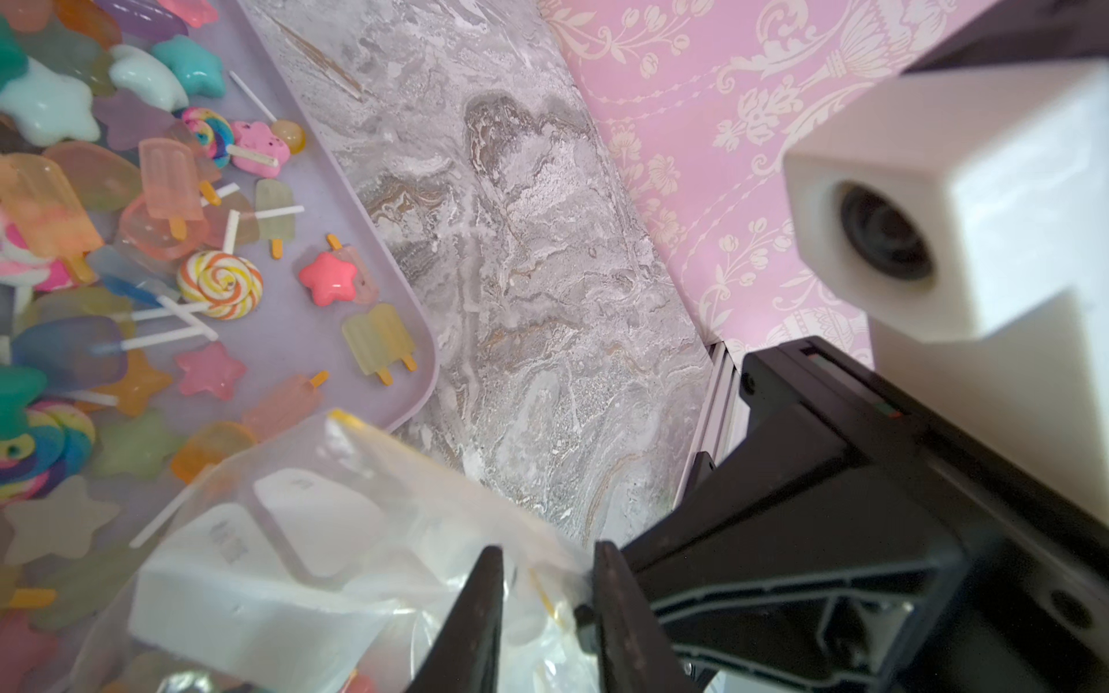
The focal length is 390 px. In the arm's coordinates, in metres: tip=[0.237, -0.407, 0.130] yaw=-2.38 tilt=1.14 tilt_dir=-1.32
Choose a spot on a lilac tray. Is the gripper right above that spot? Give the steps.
Lilac tray: at (286, 340)
Spot straight below the gripper: (354, 551)
Offset right in the picture ≈ -0.046 m
Offset up in the picture ≈ 0.078 m
Picture right, in the arm's axes = (cos(yaw), sin(yaw)) = (cos(-2.38), sin(-2.38)) = (-0.724, -0.690)
Picture up, in the arm's axes = (-sin(yaw), cos(yaw)) = (0.690, -0.724)
Move = offset right × picture right + offset up × picture up = -0.046 × (-0.724, -0.690) + 0.078 × (0.690, -0.724) = (0.087, -0.025) m
New position = tip + move = (0.237, -0.407) + (0.087, -0.025) = (0.324, -0.432) m
Length of the move = √(0.087² + (-0.025)²) = 0.091 m
Lined up (within 0.02 m)? 0.091 ≥ 0.02, so no
